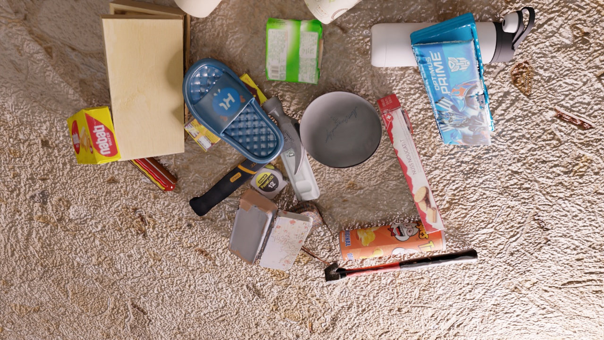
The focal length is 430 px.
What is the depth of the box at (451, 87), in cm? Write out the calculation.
Edge pixels: (441, 22), (464, 145)
Actual span parallel to the image plane ≈ 19.9 cm
Apparent span = √((464 − 441)² + (145 − 22)²) = 125 px
Distance from the camera = focal length × actual span / apparent span = 430 × 19.9 / 125 = 68.5 cm
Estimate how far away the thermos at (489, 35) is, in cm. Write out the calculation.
Edge pixels: (370, 48), (531, 29)
Actual span parallel to the image plane ≈ 25.5 cm
Apparent span = √((531 − 370)² + (48 − 29)²) = 162 px
Distance from the camera = focal length × actual span / apparent span = 430 × 25.5 / 162 = 67.7 cm
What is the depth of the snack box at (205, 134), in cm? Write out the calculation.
Edge pixels: (192, 139), (256, 85)
Actual span parallel to the image plane ≈ 15.2 cm
Apparent span = √((256 − 192)² + (139 − 85)²) = 84 px
Distance from the camera = focal length × actual span / apparent span = 430 × 15.2 / 84 = 77.8 cm
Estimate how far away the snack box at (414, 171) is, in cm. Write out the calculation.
Edge pixels: (386, 96), (437, 230)
Actual span parallel to the image plane ≈ 26.9 cm
Apparent span = √((437 − 386)² + (230 − 96)²) = 143 px
Distance from the camera = focal length × actual span / apparent span = 430 × 26.9 / 143 = 80.9 cm
